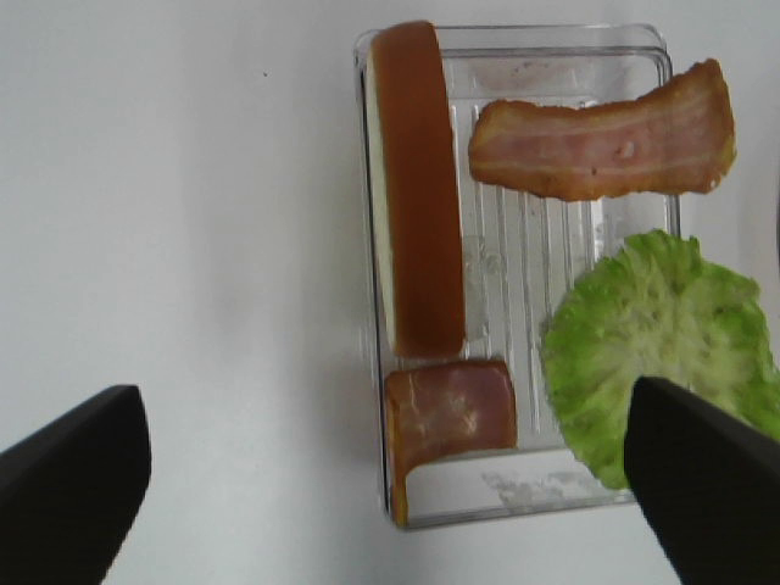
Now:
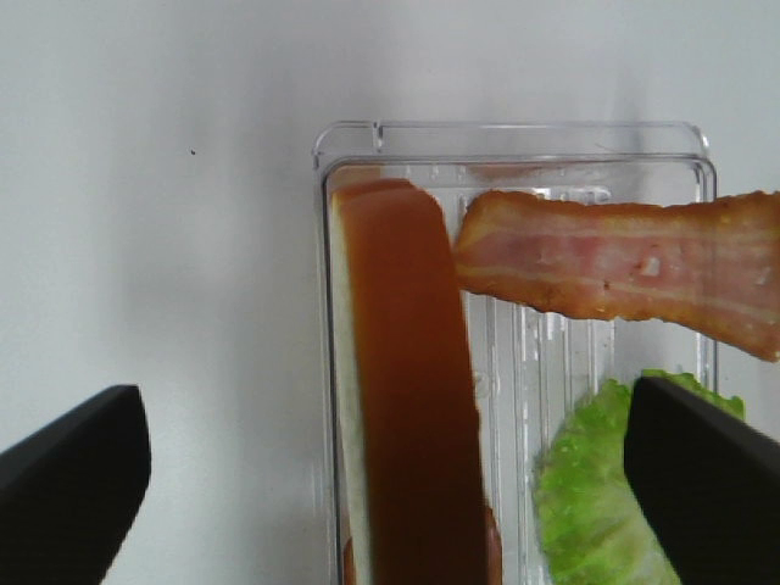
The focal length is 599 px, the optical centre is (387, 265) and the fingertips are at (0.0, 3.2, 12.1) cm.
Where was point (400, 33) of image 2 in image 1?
out of view
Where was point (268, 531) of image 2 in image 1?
[326, 373]
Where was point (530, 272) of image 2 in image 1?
[532, 165]
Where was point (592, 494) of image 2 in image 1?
[590, 351]
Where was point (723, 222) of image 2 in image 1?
[675, 97]
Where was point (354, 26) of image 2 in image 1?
out of view
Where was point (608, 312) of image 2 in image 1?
[596, 193]
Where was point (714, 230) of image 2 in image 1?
[670, 106]
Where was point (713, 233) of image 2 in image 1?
[670, 108]
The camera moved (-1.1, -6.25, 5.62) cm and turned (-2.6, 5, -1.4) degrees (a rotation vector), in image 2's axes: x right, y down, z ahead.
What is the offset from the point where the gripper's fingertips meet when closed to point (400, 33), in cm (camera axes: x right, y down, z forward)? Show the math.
Same point in image 1: out of view, so can't triangulate
Estimated depth ≈ 22.9 cm
Right of the camera = (x − centre x) × depth ÷ focal length = (400 − 387) × 22.9 ÷ 599 = 0.5 cm
Down from the camera = (y − centre y) × depth ÷ focal length = (33 − 265) × 22.9 ÷ 599 = -8.9 cm
From the fingertips = (right, down, depth) − fingertips = (0.5, -8.9, 22.9) − (0.0, 3.2, 12.1) = (0.5, -12.1, 10.8) cm
Between the fingers? no
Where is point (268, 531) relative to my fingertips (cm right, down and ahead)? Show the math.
Same point in image 1: (326, 373)
Lens distortion: small
With the camera's turn undone = (326, 373) rotated by (2.6, -5, 1.4) degrees = (271, 344)
Disparity in y = 344 − 531 = -187 px
Pixels from centre = 344 − 265 = 79 px
Depth = (focal length × move down − pixels from centre × move ahead) ÷ disparity = (599 × (-6.25) − 79 × 5.62) ÷ (-187) = (-3743.75 − 443.98) ÷ (-187) = -4187.73 ÷ (-187) = 22.4 cm
Right of the camera = (x − centre x) × depth ÷ focal length = (268 − 387) × 22.4 ÷ 599 = -4.5 cm
Down from the camera = (y − centre y) × depth ÷ focal length = (531 − 265) × 22.4 ÷ 599 = 9.9 cm
From the fingertips = (right, down, depth) − fingertips = (-4.5, 9.9, 22.4) − (0.0, 3.2, 12.1) = (-4.5, 6.7, 10.3) cm
Between the fingers? no
